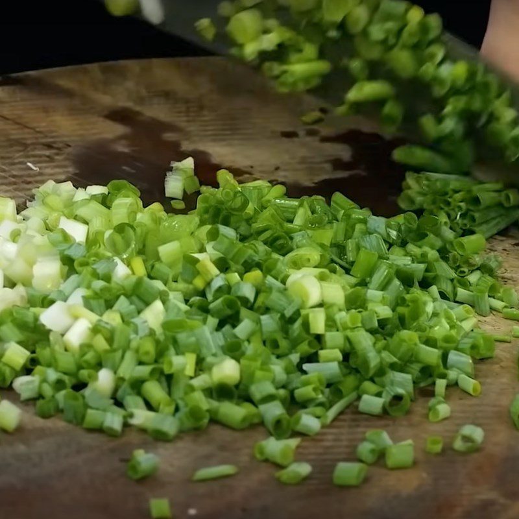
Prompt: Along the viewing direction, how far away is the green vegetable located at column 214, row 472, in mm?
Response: Its depth is about 325 millimeters.

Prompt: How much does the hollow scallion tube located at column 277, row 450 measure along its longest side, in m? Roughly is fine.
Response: Around 0.01 meters long.

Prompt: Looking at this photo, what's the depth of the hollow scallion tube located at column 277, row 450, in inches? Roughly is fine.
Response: It's 13 inches away.

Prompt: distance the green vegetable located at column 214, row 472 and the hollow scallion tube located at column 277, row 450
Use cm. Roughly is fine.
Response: They're about 2 centimeters apart.

